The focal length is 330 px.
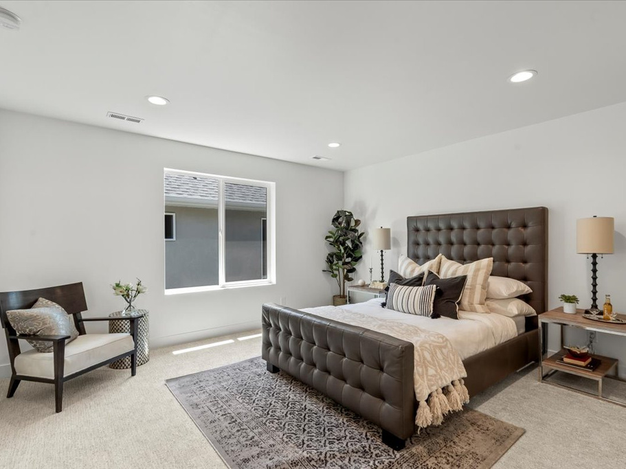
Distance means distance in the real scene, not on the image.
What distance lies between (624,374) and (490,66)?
117 inches

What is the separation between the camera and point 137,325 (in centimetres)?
338

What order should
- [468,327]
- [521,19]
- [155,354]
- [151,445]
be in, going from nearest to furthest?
[521,19] < [151,445] < [468,327] < [155,354]

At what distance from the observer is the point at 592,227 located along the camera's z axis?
2.75m

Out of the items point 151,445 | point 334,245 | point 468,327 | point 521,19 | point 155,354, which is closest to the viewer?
point 521,19

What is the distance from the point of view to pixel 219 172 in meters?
4.58

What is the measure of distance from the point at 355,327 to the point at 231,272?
2.85 meters

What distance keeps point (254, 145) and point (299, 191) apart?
1.26m

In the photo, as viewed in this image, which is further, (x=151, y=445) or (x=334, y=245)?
(x=334, y=245)

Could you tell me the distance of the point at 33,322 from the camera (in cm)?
270

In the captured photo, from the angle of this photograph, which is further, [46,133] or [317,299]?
[317,299]

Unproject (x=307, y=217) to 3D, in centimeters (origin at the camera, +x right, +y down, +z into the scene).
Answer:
(-8, -28, 543)

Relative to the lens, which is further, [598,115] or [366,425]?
[598,115]

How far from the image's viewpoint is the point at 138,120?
3454 millimetres

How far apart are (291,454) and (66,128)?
12.3 feet

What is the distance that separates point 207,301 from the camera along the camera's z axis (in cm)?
443

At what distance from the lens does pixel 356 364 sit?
2.30 m

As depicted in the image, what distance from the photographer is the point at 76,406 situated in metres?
2.65

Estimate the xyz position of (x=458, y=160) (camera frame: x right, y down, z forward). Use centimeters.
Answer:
(184, -94, 414)

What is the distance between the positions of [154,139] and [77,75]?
5.03 feet

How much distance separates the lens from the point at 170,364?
11.6 ft

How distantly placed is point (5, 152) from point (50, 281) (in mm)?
1291

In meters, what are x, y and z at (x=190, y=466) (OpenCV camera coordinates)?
(-0.71, 1.35, 1.95)
